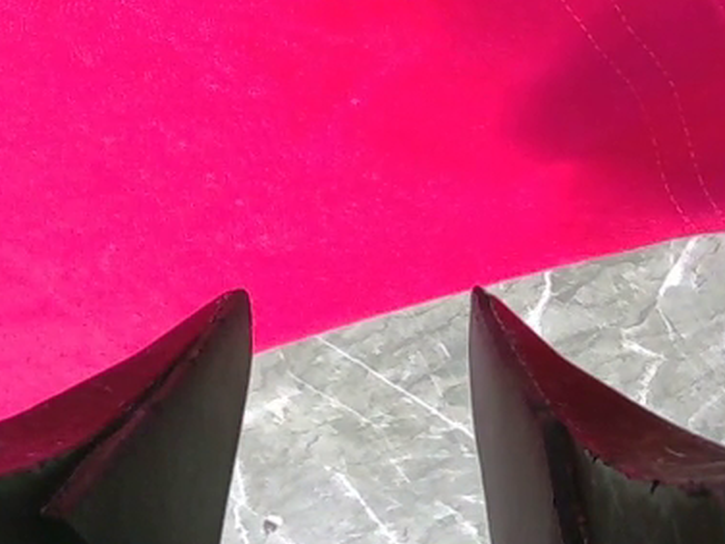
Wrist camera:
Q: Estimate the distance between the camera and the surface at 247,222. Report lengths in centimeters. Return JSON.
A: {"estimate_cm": 19.1}
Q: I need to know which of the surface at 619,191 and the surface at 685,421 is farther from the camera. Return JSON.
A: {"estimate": "surface at 685,421"}
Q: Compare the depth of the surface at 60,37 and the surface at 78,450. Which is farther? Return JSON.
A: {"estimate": "surface at 60,37"}
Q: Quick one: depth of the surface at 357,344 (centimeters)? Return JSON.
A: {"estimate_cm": 22.5}
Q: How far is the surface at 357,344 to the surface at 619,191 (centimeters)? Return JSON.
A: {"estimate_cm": 9.8}
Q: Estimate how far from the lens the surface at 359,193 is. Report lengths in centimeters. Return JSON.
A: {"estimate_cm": 17.8}
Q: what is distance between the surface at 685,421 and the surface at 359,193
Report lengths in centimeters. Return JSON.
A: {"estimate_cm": 12.4}
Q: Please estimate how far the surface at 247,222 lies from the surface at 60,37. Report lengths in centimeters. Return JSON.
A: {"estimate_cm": 6.1}
